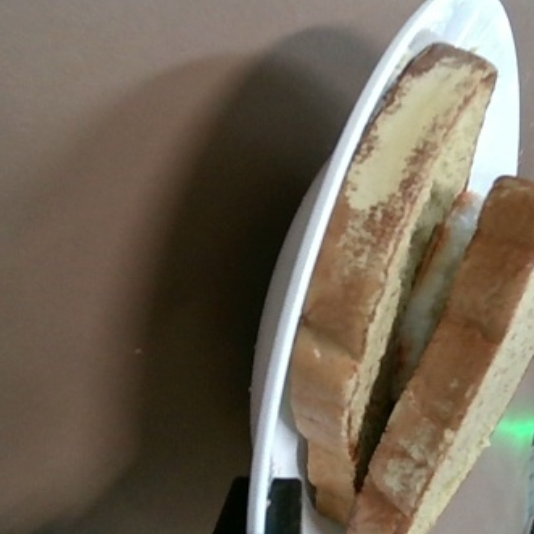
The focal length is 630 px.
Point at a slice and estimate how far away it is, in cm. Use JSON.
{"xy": [413, 157], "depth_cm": 13.0}
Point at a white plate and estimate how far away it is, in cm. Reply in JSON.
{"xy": [463, 16], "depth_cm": 16.8}
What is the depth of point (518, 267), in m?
0.146
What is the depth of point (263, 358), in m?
0.141
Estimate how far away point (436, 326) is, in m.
0.159
